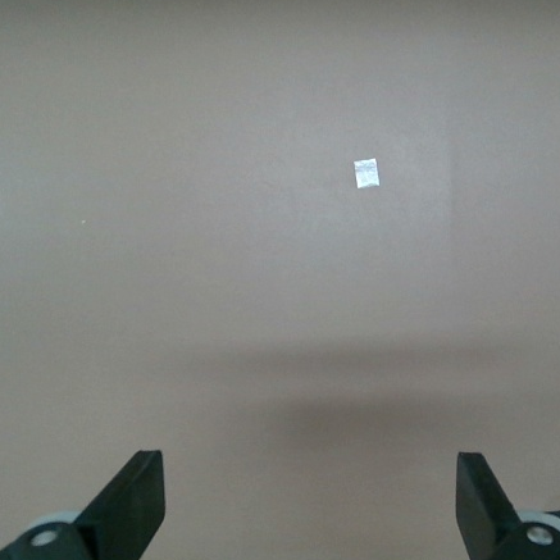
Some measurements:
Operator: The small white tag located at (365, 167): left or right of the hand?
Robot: right
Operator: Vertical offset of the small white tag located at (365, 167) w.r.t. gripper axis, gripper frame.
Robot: 0.147 meters up
